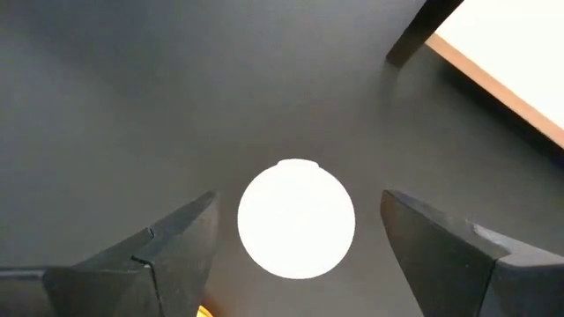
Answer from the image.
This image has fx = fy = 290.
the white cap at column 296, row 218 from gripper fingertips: 0.006 meters
